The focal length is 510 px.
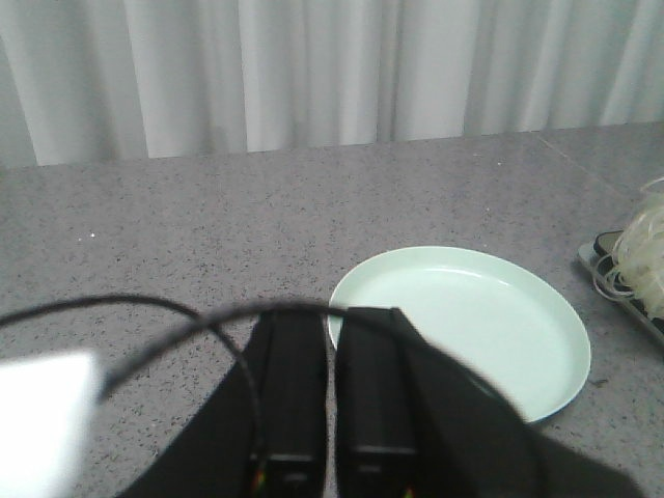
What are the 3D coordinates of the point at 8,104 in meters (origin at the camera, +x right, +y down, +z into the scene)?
(-0.392, -0.147, 0.620)

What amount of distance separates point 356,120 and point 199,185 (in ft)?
0.753

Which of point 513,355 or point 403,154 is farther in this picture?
point 403,154

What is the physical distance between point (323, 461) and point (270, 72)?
611 millimetres

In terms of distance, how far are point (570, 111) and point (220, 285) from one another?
60.2 cm

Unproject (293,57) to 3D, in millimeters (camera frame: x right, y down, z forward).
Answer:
(-51, -215, 650)

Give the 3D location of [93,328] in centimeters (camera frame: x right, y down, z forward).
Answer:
(-18.3, 7.8, 39.3)

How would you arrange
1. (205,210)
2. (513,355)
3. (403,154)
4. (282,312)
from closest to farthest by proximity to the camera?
(282,312), (513,355), (205,210), (403,154)

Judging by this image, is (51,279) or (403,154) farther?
(403,154)

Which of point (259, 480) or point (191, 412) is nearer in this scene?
point (259, 480)

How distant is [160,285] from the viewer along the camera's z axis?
43.7 centimetres

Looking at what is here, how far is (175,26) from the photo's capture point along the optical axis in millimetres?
599

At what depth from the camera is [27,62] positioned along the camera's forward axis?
0.576 m

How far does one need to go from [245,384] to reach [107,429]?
0.287 meters

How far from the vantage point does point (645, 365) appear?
36.1cm

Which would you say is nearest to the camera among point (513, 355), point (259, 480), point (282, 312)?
point (259, 480)

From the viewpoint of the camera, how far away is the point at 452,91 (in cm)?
68.8

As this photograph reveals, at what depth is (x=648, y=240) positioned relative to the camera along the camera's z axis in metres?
0.348

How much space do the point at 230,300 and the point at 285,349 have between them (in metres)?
0.339

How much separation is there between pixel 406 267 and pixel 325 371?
36.0cm

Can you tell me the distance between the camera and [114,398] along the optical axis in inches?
13.29

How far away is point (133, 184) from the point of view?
598mm

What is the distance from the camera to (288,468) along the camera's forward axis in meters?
0.068
